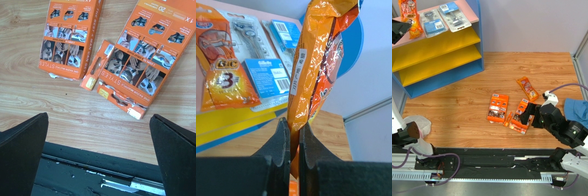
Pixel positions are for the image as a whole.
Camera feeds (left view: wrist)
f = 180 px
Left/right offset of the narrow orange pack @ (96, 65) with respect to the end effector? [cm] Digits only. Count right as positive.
-0.3
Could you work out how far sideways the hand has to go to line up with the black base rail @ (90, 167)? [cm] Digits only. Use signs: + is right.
-1.6
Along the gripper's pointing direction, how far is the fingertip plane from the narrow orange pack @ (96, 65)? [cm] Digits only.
17.3
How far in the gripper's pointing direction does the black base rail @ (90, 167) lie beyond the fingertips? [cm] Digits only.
3.4
